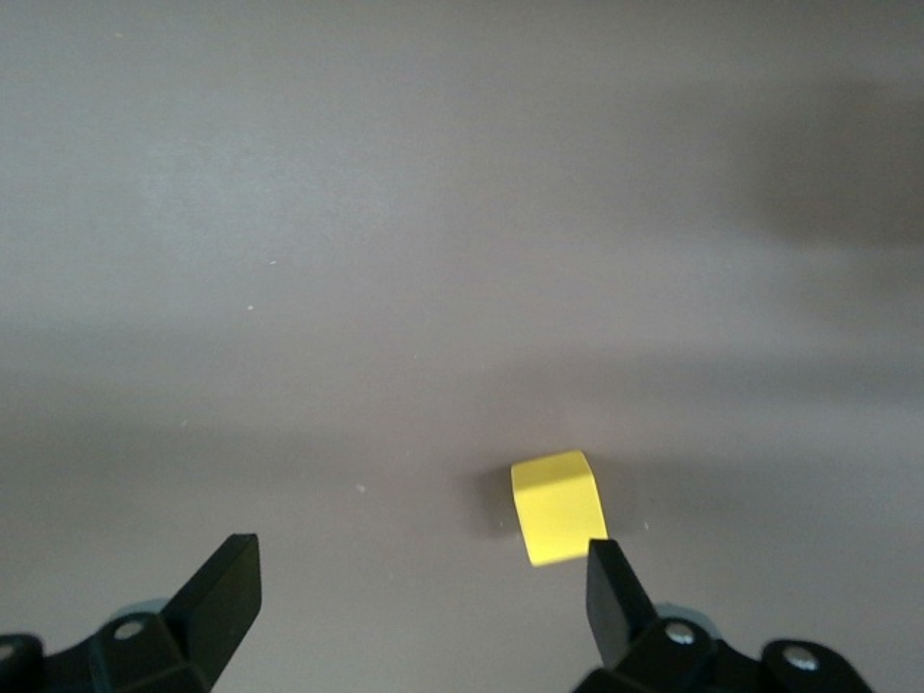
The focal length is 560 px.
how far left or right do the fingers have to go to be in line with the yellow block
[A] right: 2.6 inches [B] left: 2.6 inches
A
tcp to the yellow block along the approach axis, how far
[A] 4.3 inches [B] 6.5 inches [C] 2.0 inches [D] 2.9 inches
B
